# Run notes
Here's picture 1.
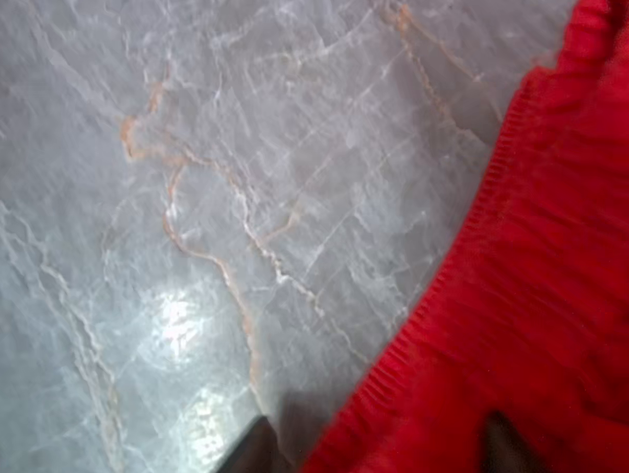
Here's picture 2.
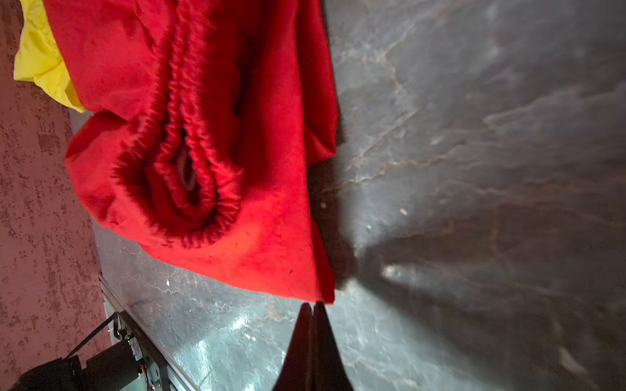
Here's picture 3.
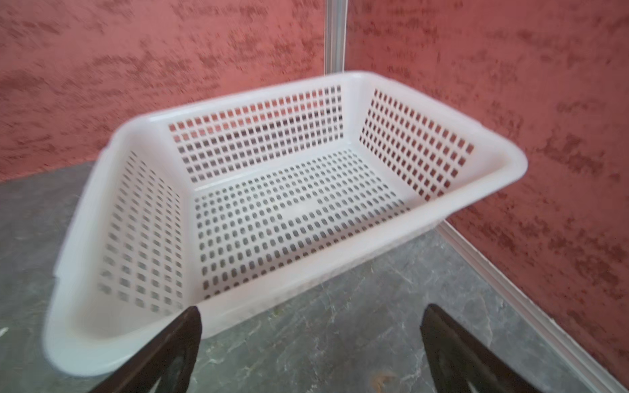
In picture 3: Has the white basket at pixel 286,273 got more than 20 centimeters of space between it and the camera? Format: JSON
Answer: {"estimate": false}
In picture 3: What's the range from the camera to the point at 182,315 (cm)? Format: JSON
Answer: {"estimate_cm": 8.5}
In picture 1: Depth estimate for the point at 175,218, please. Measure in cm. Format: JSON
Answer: {"estimate_cm": 12.1}
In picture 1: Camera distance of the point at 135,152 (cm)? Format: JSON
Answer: {"estimate_cm": 12.6}
